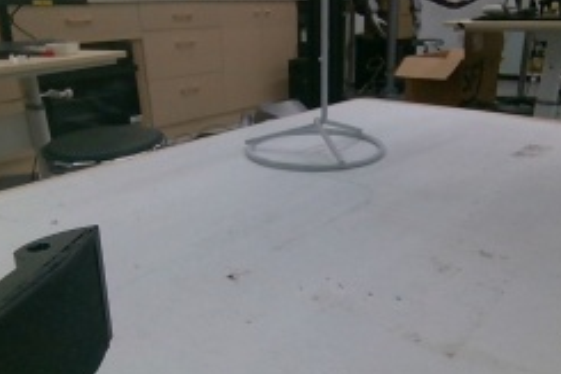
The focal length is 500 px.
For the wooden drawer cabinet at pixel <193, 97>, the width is 241 mm.
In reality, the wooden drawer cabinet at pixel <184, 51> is 241 mm wide.
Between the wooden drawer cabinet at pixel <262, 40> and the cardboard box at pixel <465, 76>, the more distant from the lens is the wooden drawer cabinet.
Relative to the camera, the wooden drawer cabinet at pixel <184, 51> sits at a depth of 2876 mm.
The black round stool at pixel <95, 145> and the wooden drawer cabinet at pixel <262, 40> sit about 2261 mm from each other.
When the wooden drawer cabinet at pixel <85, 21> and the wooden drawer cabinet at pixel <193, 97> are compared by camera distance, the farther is the wooden drawer cabinet at pixel <193, 97>.
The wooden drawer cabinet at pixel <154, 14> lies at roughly 2675 mm from the camera.
